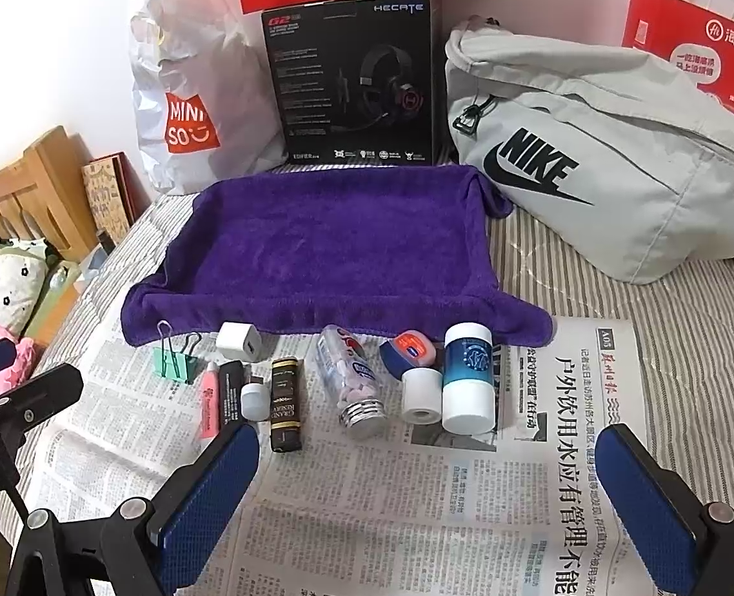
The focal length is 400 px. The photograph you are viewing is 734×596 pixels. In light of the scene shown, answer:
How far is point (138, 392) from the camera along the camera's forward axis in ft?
1.070

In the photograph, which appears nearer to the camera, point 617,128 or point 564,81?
point 617,128

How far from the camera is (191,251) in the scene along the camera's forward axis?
42.4 cm

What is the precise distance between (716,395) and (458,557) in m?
0.256

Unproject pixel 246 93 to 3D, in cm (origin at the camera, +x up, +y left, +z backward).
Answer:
(26.5, 16.6, -45.5)

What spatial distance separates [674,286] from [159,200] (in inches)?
28.30

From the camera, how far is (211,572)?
20.6 centimetres

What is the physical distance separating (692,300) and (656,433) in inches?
6.65

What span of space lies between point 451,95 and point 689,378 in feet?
1.349

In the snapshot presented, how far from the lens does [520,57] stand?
326 millimetres

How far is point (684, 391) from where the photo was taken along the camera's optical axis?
24.4 cm

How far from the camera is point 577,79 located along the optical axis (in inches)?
12.50

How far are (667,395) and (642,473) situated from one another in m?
0.251

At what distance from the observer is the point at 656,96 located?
0.246 metres

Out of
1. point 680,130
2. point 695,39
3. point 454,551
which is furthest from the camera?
point 695,39

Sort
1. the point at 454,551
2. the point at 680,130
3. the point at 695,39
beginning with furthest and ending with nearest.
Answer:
the point at 695,39 → the point at 680,130 → the point at 454,551

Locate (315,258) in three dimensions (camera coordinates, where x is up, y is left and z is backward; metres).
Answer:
(0.040, 0.053, -0.404)

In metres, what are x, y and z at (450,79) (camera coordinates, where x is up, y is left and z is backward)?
(0.255, -0.088, -0.405)

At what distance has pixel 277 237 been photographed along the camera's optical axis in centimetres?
43.7

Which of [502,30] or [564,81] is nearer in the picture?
[564,81]

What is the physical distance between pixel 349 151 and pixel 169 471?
0.442 m

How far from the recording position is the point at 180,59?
0.368 m

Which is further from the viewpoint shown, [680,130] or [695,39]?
[695,39]
